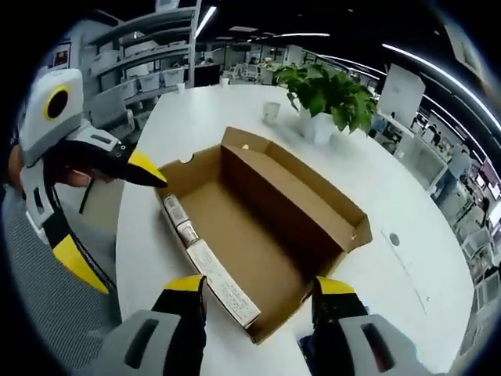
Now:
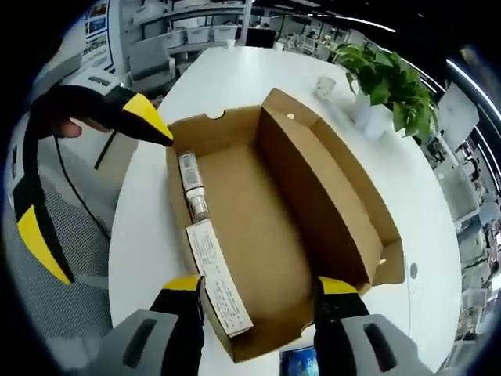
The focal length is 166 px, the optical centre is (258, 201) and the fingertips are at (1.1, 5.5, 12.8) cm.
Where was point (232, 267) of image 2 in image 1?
[231, 271]
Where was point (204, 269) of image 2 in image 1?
[209, 276]
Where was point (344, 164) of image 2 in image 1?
[299, 173]
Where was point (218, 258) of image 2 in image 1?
[218, 267]
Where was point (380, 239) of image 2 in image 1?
[349, 222]
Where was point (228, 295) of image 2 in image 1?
[234, 292]
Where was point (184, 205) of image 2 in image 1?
[178, 237]
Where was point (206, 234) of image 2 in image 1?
[204, 251]
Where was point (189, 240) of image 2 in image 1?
[191, 257]
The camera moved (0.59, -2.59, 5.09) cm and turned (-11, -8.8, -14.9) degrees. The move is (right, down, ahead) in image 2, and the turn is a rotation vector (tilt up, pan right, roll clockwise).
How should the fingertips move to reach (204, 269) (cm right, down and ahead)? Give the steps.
In image 1: (209, 276)
Lens distortion: small
Without the rotation = (209, 276) rotated by (11, 8.8, 14.9) degrees = (226, 228)
Shift in y = 228 − 269 = -41 px
Pixels from centre = 228 − 201 = 27 px
Depth = (focal length × move down − pixels from centre × move ahead) ÷ shift = (166 × (-2.59) − 27 × 5.09) ÷ (-41) = (-429.94 − 137.43) ÷ (-41) = -567.37 ÷ (-41) = 13.8 cm
Right of the camera ≈ -5.0 cm
Down from the camera ≈ 6.2 cm
From the fingertips = (right, down, depth) − fingertips = (-5.0, 6.2, 13.8) − (1.1, 5.5, 12.8) = (-6.1, 0.7, 1.0) cm
Between the fingers? no
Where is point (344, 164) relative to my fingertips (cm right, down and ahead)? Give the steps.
In image 1: (299, 173)
Lens distortion: too large to triangulate
Estimated depth ≈ 28.5 cm
Right of the camera ≈ 16.6 cm
Down from the camera ≈ -7.1 cm
From the fingertips = (right, down, depth) − fingertips = (16.6, -7.1, 28.5) − (1.1, 5.5, 12.8) = (15.5, -12.6, 15.7) cm
Between the fingers? no
